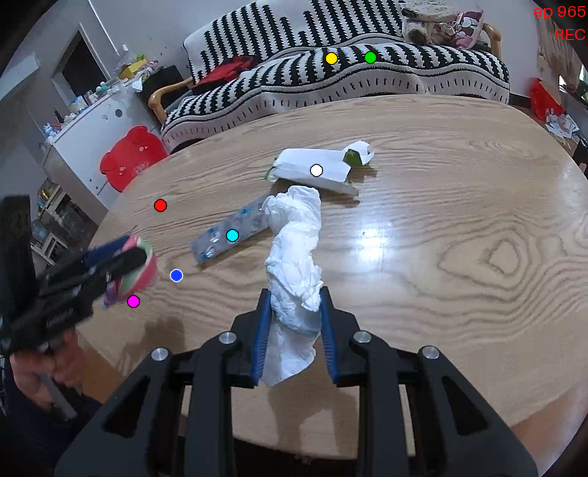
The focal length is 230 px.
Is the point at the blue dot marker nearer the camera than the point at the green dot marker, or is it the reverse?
point at the blue dot marker

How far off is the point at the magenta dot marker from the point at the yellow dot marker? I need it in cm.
92.0

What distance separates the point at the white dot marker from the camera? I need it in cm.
23.9

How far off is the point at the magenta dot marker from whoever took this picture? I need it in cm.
25.5

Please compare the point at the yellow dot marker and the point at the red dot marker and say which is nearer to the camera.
point at the red dot marker

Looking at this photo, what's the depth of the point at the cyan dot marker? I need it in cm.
23.7

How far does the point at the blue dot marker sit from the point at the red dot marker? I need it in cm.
20.8

